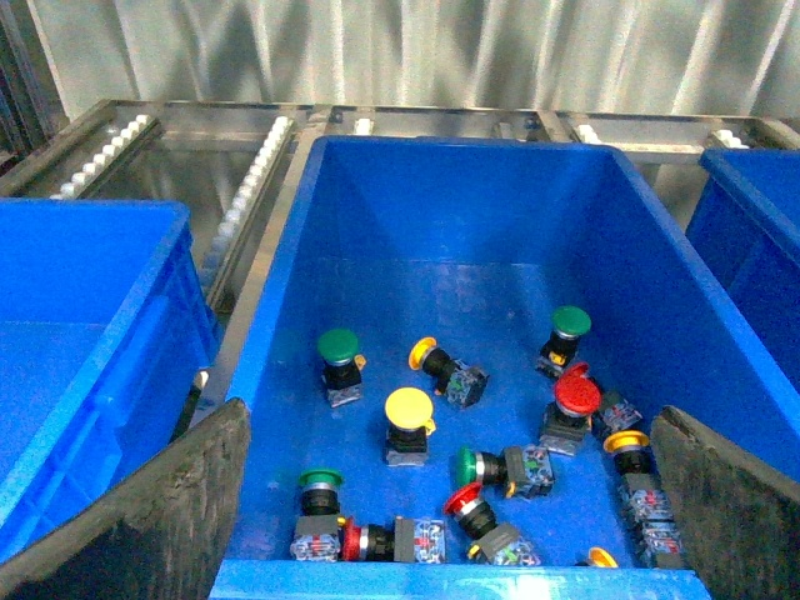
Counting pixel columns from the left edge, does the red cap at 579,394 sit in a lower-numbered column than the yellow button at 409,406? no
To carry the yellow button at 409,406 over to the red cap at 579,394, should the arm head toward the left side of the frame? no
